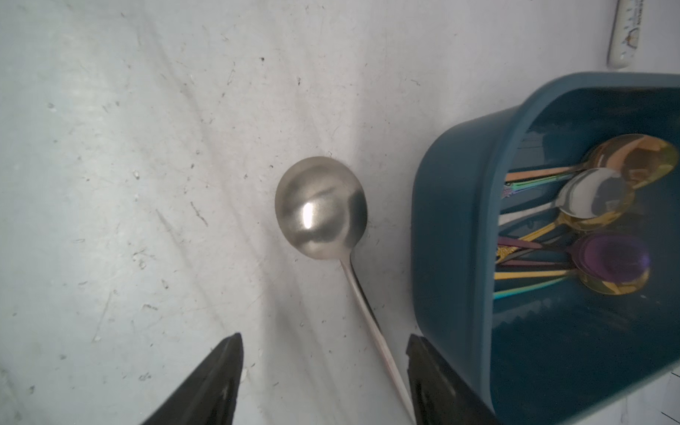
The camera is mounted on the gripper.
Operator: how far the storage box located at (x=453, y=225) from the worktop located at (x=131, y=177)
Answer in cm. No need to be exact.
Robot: The distance is about 15 centimeters.
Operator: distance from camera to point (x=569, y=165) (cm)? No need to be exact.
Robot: About 20 centimeters.
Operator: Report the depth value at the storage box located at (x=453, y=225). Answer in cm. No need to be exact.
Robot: Looks like 13 centimeters.
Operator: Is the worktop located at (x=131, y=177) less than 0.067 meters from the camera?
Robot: No
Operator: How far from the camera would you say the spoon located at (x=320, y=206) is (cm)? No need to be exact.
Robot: Close to 14 centimeters.
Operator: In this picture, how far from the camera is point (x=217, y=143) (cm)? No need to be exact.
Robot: 12 centimeters, roughly.
